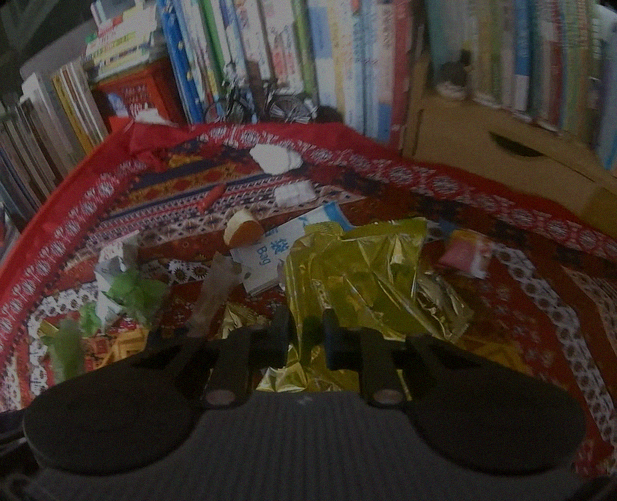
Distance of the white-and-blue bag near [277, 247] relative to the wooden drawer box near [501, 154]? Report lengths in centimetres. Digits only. 26.4
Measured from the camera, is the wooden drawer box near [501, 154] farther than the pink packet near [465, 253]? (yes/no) yes
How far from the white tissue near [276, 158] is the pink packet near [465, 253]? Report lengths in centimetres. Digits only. 22.8
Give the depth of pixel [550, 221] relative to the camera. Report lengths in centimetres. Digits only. 24.5
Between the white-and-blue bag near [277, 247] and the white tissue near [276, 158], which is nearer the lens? white-and-blue bag
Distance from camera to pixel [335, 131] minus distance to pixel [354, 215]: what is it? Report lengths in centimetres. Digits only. 6.9
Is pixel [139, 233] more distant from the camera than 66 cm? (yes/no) no
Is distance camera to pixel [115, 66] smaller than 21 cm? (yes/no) no
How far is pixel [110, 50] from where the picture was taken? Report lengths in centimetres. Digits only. 33.4
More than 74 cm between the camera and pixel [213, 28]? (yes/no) no
